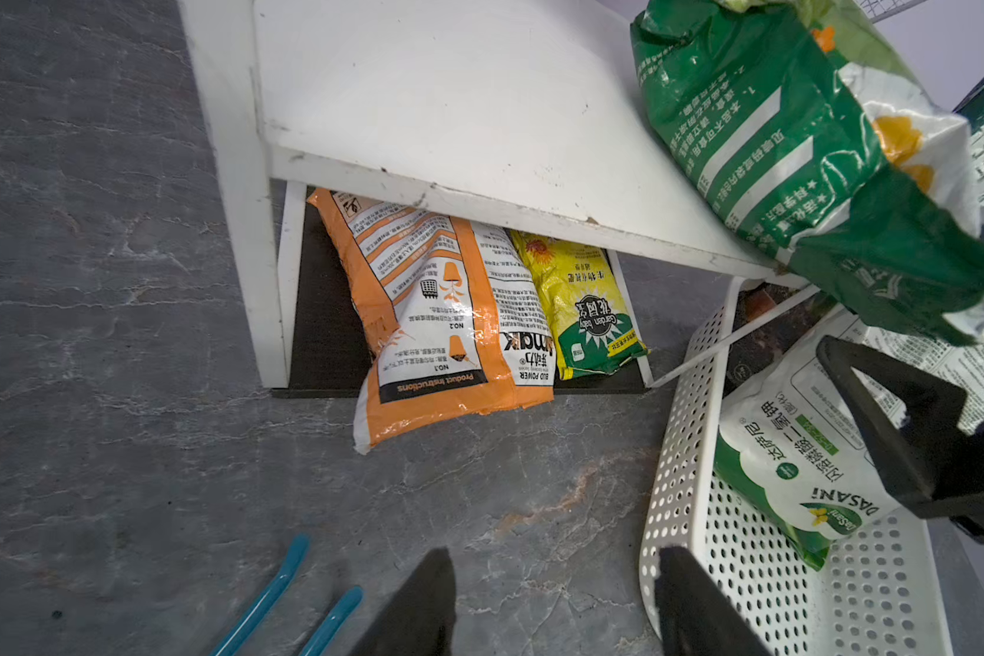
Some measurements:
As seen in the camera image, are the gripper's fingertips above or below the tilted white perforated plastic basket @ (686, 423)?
Below.

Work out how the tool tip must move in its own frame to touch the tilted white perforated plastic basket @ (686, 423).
0.108m right, 0.110m down and 0.195m forward.

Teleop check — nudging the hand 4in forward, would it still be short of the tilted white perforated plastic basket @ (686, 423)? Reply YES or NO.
YES

